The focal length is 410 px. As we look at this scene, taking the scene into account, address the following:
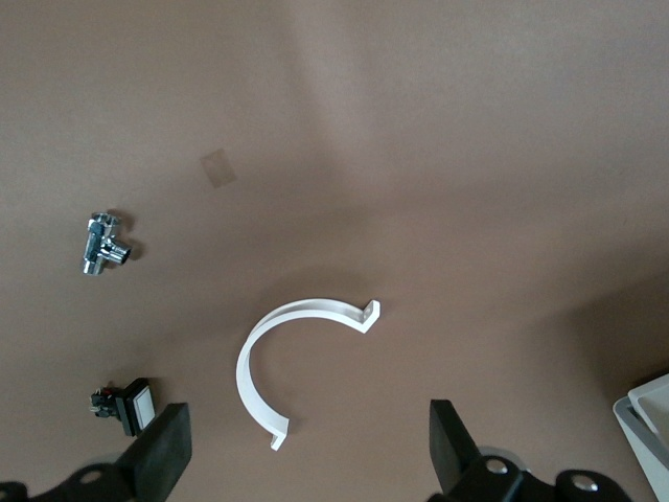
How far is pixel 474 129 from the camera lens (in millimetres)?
340

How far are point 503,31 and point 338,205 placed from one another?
191mm

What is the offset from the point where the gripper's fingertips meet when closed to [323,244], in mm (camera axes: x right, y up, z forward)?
(-3, 73, 212)

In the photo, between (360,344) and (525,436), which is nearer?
(360,344)

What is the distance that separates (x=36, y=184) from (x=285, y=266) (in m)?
0.24

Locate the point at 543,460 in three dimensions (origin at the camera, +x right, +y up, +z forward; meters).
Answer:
(0.232, -0.232, 0.454)

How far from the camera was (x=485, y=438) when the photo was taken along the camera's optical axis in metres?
0.45

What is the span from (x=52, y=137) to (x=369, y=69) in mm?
278

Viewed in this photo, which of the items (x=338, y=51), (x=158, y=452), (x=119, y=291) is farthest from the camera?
(x=119, y=291)

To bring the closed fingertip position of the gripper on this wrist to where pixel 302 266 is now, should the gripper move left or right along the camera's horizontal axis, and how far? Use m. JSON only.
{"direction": "left", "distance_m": 0.023}

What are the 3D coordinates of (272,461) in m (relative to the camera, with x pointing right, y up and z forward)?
(-0.075, -0.237, 0.462)

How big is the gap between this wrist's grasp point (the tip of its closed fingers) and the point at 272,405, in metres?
0.30

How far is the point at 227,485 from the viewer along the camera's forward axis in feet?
1.56

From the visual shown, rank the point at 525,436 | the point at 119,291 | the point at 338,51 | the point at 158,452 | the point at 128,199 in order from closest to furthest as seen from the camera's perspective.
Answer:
the point at 158,452
the point at 338,51
the point at 128,199
the point at 119,291
the point at 525,436

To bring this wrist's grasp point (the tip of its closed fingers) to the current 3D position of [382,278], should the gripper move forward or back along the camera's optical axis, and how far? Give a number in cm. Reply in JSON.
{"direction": "forward", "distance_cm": 22.2}

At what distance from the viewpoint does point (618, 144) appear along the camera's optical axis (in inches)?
13.46

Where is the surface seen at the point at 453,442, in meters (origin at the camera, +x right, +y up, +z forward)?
(0.033, -0.054, 0.117)

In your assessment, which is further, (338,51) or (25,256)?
(25,256)

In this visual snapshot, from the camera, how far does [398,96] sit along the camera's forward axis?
13.11 inches

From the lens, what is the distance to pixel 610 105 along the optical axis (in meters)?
0.33

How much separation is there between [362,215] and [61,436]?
16.67 inches

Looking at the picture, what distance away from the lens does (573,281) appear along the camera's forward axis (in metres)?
0.38

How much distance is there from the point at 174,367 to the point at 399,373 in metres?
0.24

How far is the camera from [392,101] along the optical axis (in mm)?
335

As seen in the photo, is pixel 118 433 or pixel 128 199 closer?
pixel 128 199

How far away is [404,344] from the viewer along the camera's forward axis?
1.343ft

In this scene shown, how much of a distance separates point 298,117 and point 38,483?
0.52 metres
